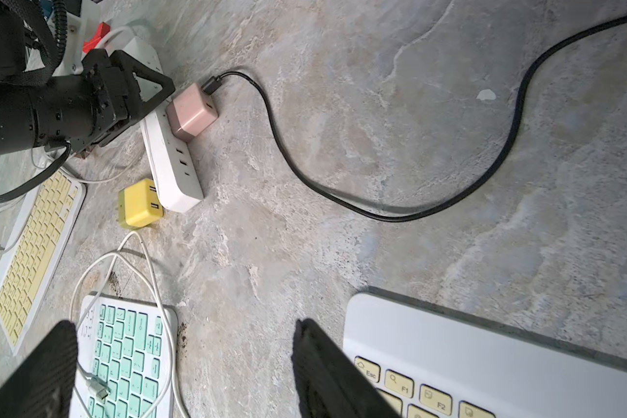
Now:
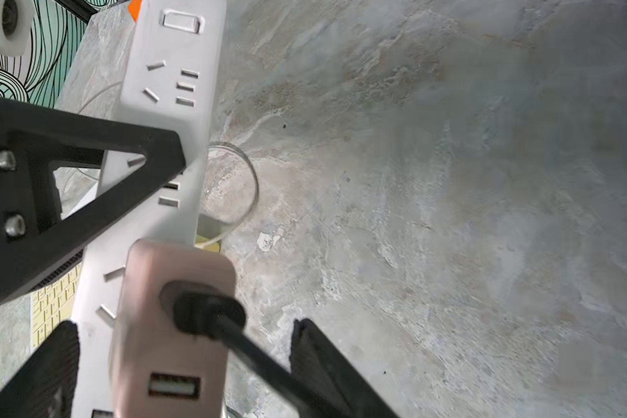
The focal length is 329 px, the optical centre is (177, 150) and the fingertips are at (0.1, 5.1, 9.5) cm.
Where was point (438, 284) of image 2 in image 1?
[280, 171]
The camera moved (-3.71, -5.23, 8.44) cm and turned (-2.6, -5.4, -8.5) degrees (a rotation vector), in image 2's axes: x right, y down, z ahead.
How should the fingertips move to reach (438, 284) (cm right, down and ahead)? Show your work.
In image 1: (280, 171)
Lens distortion: small
Without the rotation = (280, 171) rotated by (2.6, 5.4, 8.5) degrees = (311, 174)
Parallax in x = 311 - 438 = -127 px
Pixels from centre = 311 - 177 = 134 px
Depth = (focal length * move right - pixels from centre * move ahead) / parallax = (329 * (-3.71) - 134 * 8.44) / (-127) = (-1220.59 - 1130.96) / (-127) = -2351.55 / (-127) = 18.5 cm
Right of the camera ≈ 14.7 cm
Down from the camera ≈ 7.1 cm
From the fingertips = (right, down, depth) - fingertips = (14.7, 7.1, 18.5) - (0.1, 5.1, 9.5) = (14.6, 2.0, 9.0) cm
Would the fingertips close on that exact spot? no
